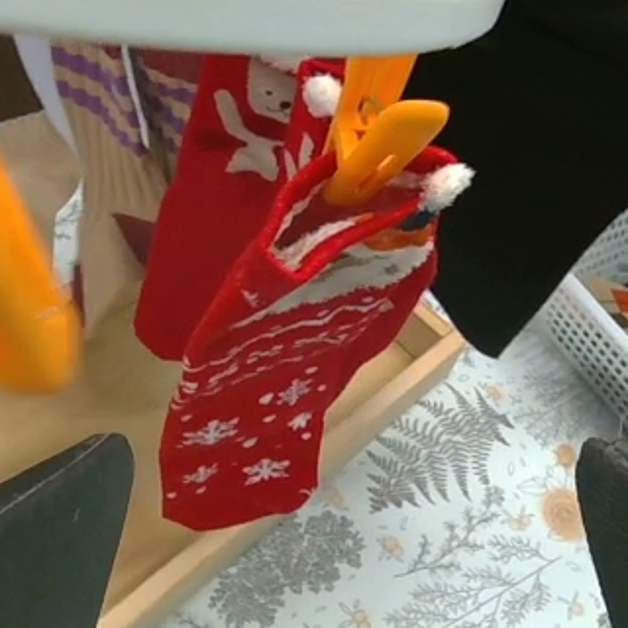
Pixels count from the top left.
Prompt: To make the orange clip at pixel (381, 130) as far from the camera as the sock at pixel (246, 375), which way would the orange clip at pixel (381, 130) need to move, away from the camera or toward the camera?
Response: Away from the camera.

Prompt: To shift the view from the orange clip at pixel (381, 130) toward the sock at pixel (246, 375), should the camera pan left or right?
Response: Left.

Prompt: Is the claim 'the orange clip at pixel (381, 130) is nearer the camera than the sock at pixel (246, 375)' false?
Response: No.

